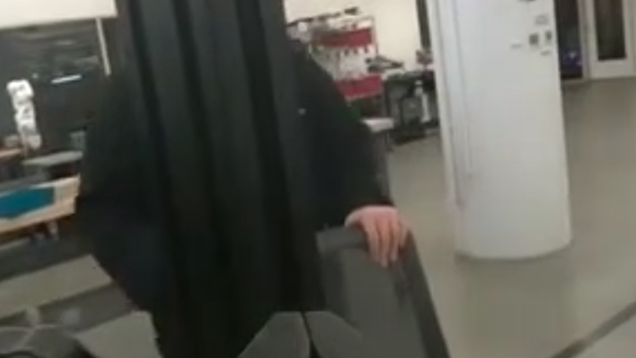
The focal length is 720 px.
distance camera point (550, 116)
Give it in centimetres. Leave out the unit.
386.3
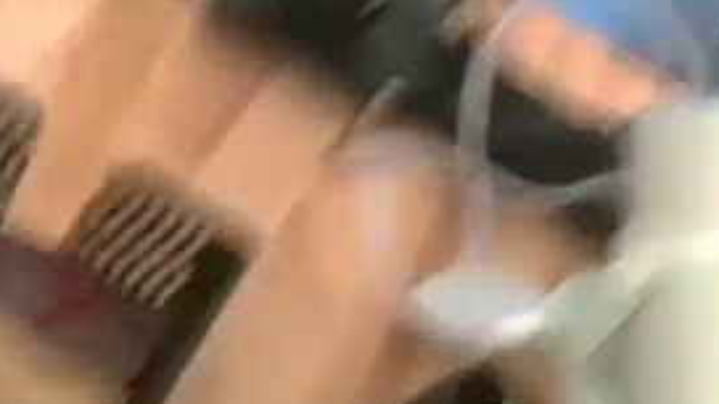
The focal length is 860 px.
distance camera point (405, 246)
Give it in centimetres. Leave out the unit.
44.6
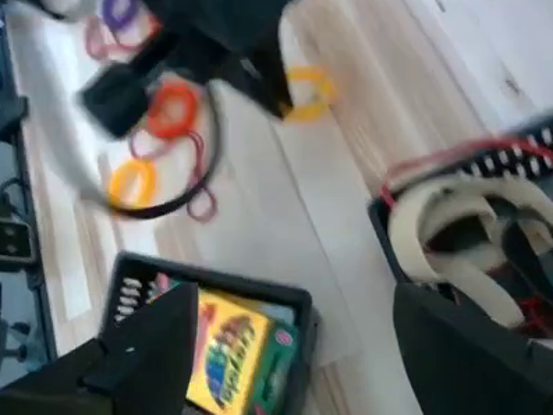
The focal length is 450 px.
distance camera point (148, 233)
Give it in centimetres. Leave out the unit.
38.2
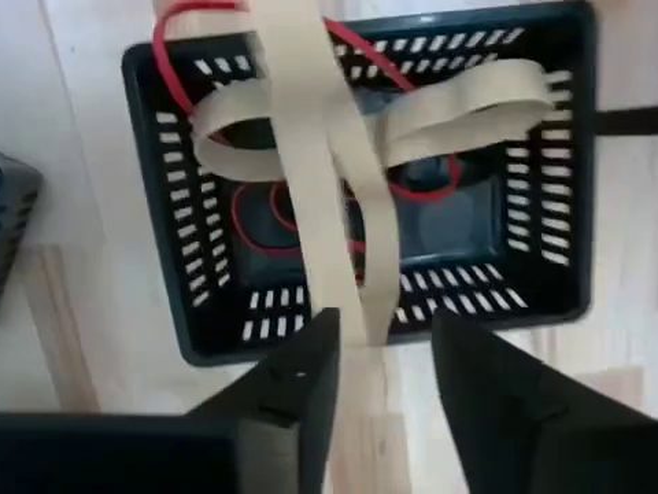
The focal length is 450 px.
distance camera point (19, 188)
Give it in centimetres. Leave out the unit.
17.5
